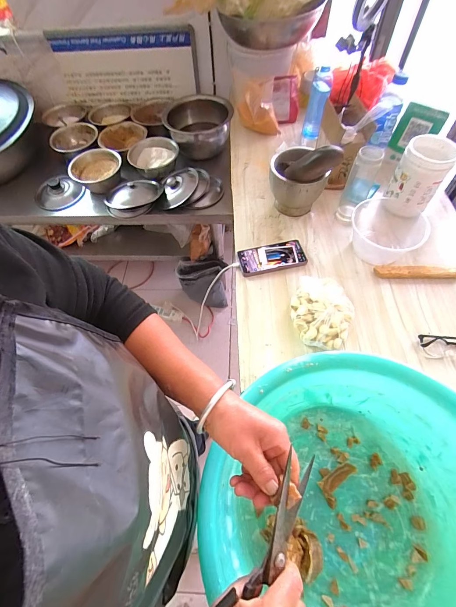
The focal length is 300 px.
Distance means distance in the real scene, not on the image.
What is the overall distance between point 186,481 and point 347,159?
820 millimetres

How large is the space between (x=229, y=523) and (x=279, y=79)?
1198mm

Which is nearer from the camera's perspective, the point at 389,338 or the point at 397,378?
the point at 397,378

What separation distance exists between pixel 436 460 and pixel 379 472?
0.095 meters

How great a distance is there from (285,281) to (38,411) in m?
0.589

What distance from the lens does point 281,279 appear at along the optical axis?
0.709m

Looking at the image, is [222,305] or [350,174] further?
[222,305]

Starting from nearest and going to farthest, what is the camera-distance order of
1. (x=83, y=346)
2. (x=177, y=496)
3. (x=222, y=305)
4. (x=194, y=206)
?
(x=83, y=346) → (x=177, y=496) → (x=194, y=206) → (x=222, y=305)

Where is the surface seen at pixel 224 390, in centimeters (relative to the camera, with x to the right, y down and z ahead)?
(-0.4, 10.0, 34.5)

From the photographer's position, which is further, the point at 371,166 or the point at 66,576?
the point at 371,166

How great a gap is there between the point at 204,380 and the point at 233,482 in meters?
0.113

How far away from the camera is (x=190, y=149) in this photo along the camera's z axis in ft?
3.978

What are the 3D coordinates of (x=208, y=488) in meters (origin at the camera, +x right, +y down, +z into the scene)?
(-0.026, 0.241, 0.393)

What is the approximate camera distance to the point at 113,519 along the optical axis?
0.176 meters

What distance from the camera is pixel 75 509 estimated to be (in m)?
0.161

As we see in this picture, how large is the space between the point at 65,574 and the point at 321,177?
742 mm

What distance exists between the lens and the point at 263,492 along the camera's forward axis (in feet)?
1.044

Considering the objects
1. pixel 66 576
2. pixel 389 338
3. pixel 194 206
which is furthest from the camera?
pixel 194 206

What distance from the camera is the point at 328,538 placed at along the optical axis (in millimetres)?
487

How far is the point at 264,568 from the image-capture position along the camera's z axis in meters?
0.280

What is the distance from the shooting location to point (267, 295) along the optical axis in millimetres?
692

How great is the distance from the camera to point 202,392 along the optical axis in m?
0.340

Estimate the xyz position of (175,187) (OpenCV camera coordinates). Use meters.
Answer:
(-0.193, -0.429, 1.113)
